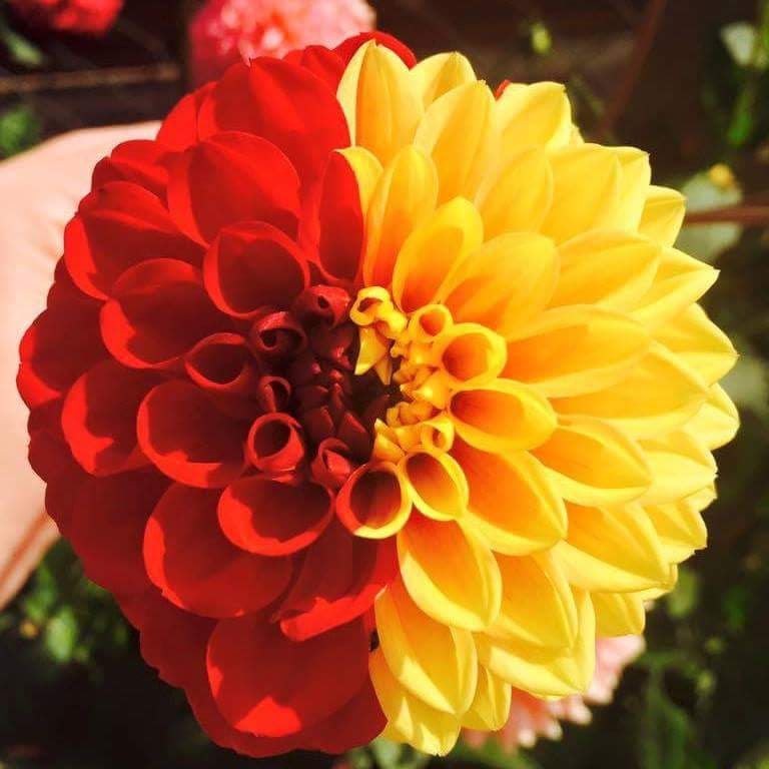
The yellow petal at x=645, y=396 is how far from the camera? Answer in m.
I'd say 0.231 m.

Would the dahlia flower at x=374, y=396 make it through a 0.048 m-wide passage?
no

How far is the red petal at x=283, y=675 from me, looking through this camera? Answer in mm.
Somewhere near 234 mm.

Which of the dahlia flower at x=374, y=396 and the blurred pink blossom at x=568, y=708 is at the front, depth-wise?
Pretty sure it's the dahlia flower.

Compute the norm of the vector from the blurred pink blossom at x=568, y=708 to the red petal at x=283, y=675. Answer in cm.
Just about 15.4 cm.

